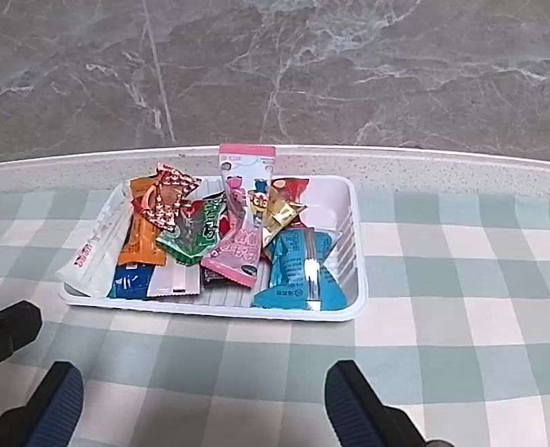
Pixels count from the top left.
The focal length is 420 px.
which one closer to camera, pixel x=480, y=108 or pixel x=78, y=344? Answer in a sentence.
Answer: In this photo, of pixel x=480, y=108 and pixel x=78, y=344, the one closer to the camera is pixel x=78, y=344.
Can you estimate how far pixel x=357, y=324 is from pixel x=45, y=110 in cm? Answer in a sentence.
Answer: The straight-line distance between pixel x=45, y=110 and pixel x=357, y=324 is 44.2cm.
Which of these two is further from the camera: pixel x=357, y=324, pixel x=333, y=49? Answer in a sentence.
Answer: When pixel x=357, y=324 and pixel x=333, y=49 are compared by camera distance, the farther is pixel x=333, y=49.
What's the camera depth reading for pixel x=333, y=324 in cm? Answer in a sentence.
Answer: The depth of pixel x=333, y=324 is 35.1cm.
I need to know: is pixel x=410, y=342 over 20cm from the camera? True or false?
Answer: true
